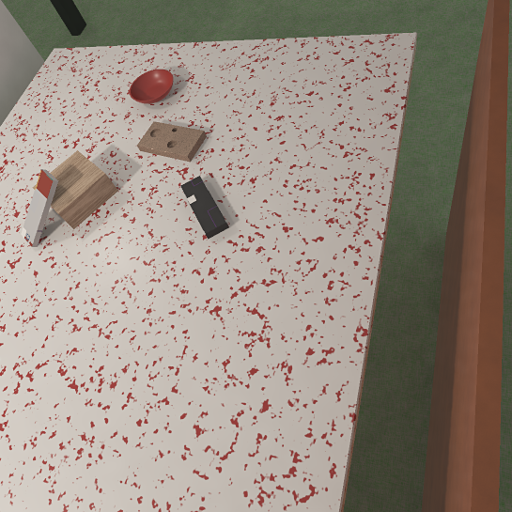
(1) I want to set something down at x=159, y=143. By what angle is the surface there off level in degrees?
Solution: 0
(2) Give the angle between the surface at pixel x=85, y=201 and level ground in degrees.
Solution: 90
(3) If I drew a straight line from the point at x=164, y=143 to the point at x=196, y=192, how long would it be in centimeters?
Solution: 14.4
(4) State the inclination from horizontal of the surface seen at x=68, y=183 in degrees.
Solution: 0
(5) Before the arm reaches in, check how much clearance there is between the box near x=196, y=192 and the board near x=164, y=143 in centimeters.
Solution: 5.5
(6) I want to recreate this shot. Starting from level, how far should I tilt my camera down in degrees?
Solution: 56
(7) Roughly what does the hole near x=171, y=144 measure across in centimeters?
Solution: 1.9
